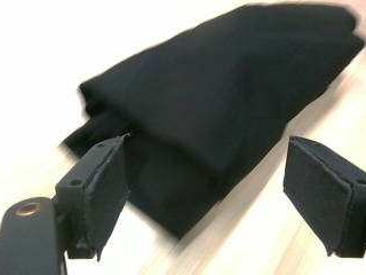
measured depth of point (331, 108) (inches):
10
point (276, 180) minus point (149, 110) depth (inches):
2
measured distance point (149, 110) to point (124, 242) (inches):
3
